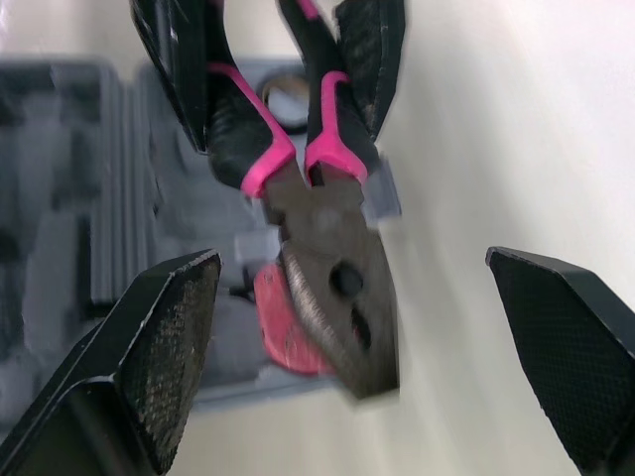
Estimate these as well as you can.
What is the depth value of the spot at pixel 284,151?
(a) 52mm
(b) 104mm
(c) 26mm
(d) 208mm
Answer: (b) 104mm
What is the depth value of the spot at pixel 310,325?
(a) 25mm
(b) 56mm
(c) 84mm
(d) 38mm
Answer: (c) 84mm
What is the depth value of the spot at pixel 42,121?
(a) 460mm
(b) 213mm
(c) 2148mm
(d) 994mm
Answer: (b) 213mm
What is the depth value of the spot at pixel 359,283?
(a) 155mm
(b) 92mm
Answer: (b) 92mm
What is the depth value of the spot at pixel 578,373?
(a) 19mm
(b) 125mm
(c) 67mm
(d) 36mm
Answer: (c) 67mm
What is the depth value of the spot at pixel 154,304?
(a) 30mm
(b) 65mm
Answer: (b) 65mm
